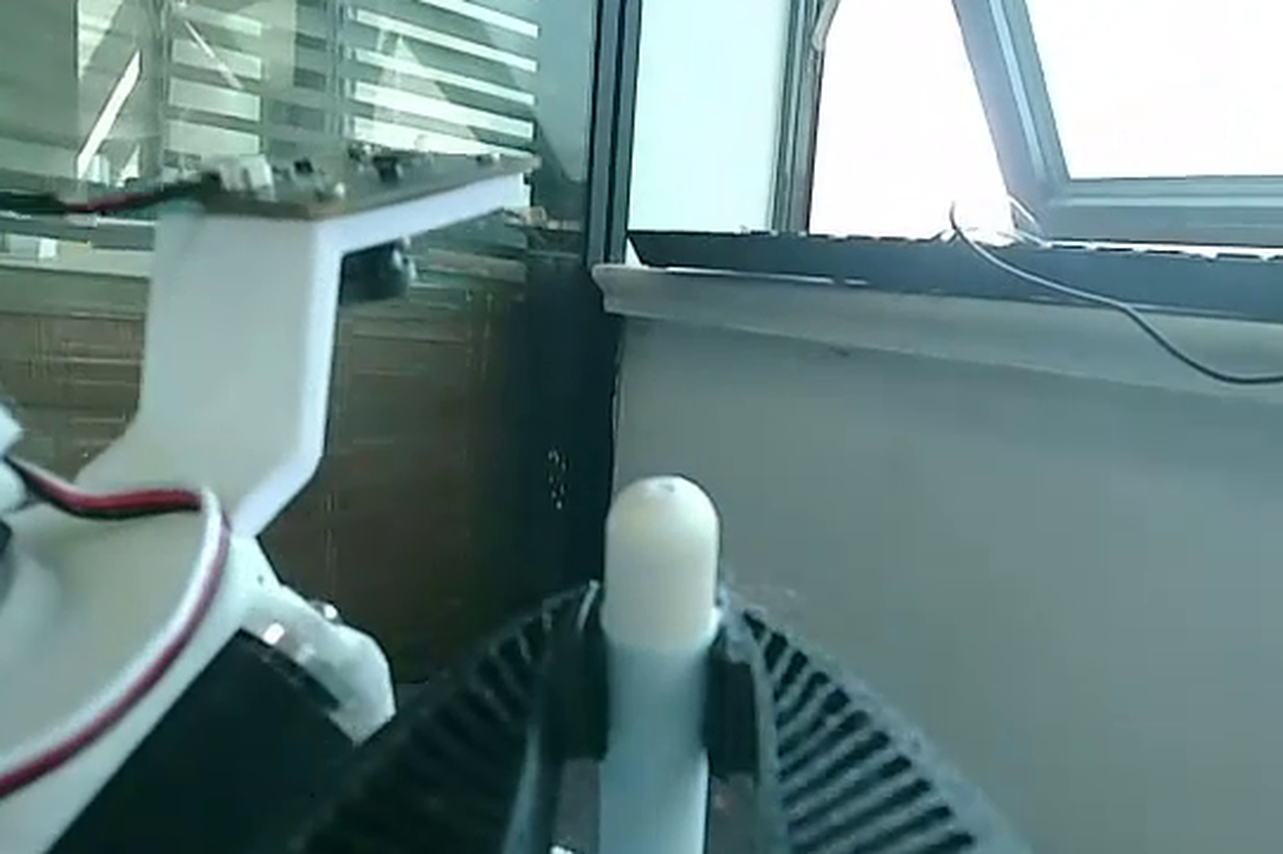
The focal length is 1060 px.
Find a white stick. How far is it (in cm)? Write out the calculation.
Location: (663, 526)
Endpoints: (610, 731), (702, 733)
Size in the image = √((702 - 610)² + (733 - 731)²) = 92 px
True size ≈ 1.1 cm
Distance from the camera = focal length · true size / size in the image = 1060 · 1.1 / 92 = 12.7 cm
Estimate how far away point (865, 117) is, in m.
0.949
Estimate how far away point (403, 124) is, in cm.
69.4
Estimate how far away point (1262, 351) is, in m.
0.396
